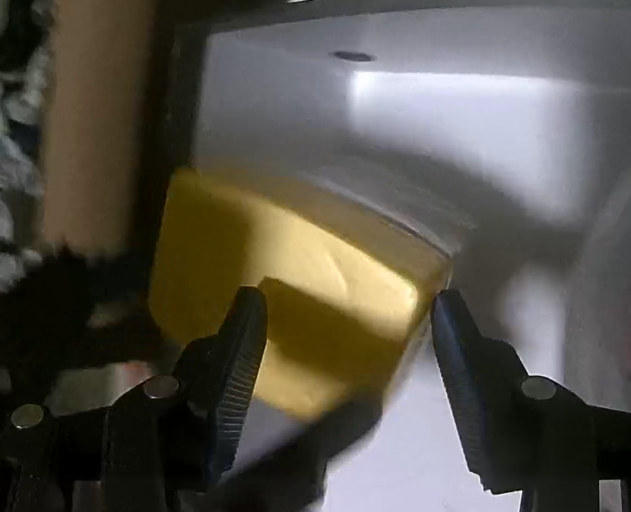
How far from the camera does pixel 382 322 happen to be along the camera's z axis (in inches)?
4.19

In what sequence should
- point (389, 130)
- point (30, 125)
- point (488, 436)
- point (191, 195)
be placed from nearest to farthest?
point (488, 436) → point (191, 195) → point (389, 130) → point (30, 125)

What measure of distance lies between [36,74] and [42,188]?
0.598 feet

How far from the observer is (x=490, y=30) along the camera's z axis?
122 millimetres

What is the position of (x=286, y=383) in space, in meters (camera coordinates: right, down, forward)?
(-0.008, 0.036, 0.128)

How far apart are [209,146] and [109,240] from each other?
541 mm

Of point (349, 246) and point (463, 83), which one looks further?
point (463, 83)

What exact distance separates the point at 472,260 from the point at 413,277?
0.425ft

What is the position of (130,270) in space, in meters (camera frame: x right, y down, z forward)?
(-0.070, 0.007, 0.168)

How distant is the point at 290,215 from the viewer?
0.115 meters

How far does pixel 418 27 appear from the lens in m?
0.138

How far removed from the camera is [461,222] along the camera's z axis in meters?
0.223

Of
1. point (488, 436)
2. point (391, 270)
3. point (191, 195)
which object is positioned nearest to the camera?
point (488, 436)

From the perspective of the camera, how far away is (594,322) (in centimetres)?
18.2

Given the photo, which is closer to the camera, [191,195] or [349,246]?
[349,246]

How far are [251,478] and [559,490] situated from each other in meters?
0.063

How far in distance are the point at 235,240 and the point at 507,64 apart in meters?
0.133

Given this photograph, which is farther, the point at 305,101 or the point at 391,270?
the point at 305,101

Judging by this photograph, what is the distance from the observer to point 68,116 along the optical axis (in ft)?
1.962

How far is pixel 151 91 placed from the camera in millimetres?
643

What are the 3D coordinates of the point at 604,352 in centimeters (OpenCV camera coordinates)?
(12.7, 4.9, 17.9)

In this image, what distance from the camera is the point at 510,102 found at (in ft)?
0.639

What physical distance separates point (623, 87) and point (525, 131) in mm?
51
